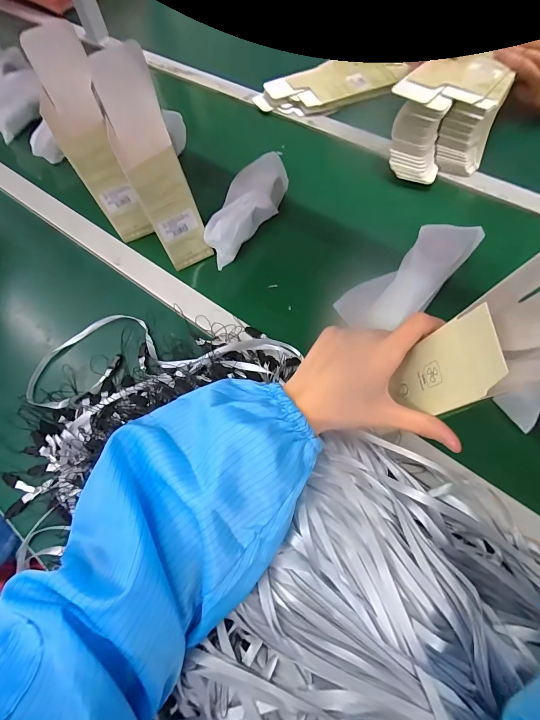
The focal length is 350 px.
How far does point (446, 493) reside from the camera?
336mm

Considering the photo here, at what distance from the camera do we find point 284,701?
264 mm

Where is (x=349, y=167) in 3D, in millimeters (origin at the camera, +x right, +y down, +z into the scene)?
(134, -323, 581)

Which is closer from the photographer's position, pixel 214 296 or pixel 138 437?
pixel 138 437

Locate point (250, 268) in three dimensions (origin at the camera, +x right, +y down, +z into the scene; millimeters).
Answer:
(-31, -148, 564)

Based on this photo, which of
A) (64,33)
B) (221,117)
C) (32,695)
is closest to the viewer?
(32,695)

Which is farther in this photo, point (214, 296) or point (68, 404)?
point (214, 296)

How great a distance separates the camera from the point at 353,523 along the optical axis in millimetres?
283

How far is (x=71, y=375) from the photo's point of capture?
445 millimetres

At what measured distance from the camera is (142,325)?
1.545ft

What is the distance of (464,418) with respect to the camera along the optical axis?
0.37m

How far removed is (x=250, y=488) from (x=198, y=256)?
38.1cm

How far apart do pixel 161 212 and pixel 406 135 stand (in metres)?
0.41

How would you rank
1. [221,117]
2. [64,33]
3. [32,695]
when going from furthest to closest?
[221,117], [64,33], [32,695]

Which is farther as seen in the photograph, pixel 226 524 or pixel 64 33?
pixel 64 33

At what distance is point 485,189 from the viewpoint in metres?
0.56

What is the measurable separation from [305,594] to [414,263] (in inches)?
14.74

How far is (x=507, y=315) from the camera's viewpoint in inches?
10.61

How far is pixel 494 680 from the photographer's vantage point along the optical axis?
0.788 feet

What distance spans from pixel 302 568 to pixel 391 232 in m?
0.52

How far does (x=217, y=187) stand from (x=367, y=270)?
0.32m

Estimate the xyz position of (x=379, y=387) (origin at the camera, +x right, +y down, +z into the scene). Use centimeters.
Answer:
(8.6, 2.2, 27.1)

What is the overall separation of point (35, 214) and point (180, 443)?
0.57 m
